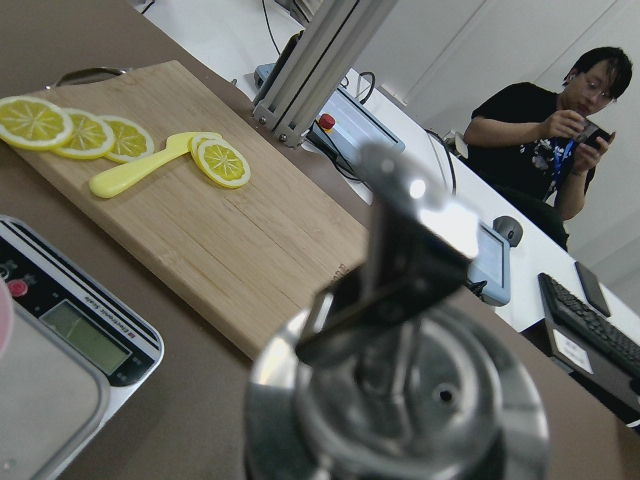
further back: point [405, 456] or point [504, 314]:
Point [504, 314].
